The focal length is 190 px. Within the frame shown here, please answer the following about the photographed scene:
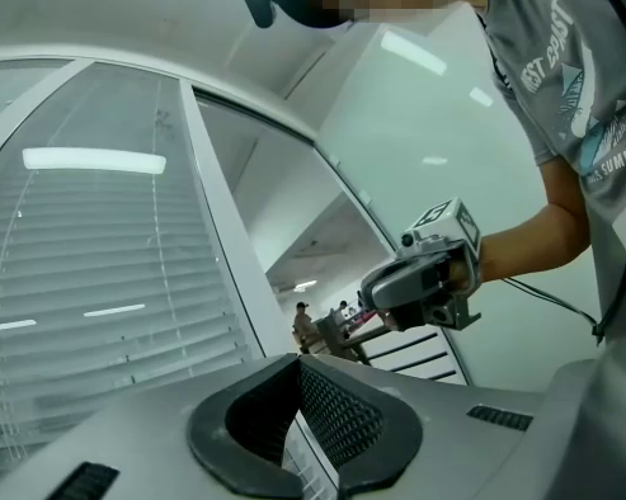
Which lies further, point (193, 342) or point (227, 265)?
point (227, 265)

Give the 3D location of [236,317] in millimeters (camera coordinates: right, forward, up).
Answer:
(-102, 236, -92)

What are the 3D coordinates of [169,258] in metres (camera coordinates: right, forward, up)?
(-0.198, 0.224, -0.009)

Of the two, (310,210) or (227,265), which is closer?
(227,265)

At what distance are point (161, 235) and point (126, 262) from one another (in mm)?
68

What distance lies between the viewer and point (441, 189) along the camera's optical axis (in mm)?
835

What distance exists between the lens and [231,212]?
331mm

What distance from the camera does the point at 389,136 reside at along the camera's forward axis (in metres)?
0.934

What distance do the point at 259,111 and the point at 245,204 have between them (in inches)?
67.96

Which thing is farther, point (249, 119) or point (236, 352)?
point (249, 119)

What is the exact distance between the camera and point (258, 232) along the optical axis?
2.423 m

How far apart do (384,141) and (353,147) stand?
0.191 m

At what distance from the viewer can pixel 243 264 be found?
278mm

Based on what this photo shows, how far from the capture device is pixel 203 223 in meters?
0.290

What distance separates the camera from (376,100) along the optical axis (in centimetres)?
91.4

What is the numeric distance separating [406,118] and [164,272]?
3.841 feet

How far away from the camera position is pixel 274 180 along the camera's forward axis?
217.4cm
